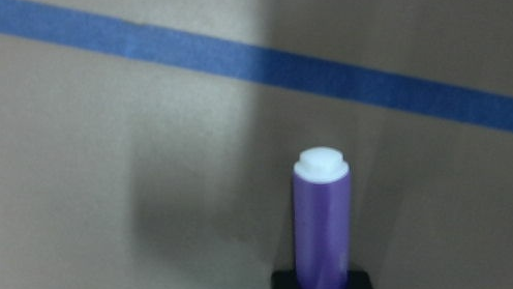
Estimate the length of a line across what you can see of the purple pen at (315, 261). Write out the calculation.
True size ≈ 1.6 cm
Edges: (295, 261), (348, 261)
Size in pixels = 348 − 295 = 53 px
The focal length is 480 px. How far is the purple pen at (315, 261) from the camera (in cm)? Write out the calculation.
Distance = focal length × true size ÷ size in pixels = 480 × 1.6 ÷ 53 = 14.5 cm
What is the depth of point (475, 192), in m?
0.151
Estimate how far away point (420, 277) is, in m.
0.160
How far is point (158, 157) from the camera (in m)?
0.145
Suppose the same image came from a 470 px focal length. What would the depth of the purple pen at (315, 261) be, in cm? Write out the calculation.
Distance = focal length × true size ÷ size in pixels = 470 × 1.6 ÷ 53 = 14.2 cm
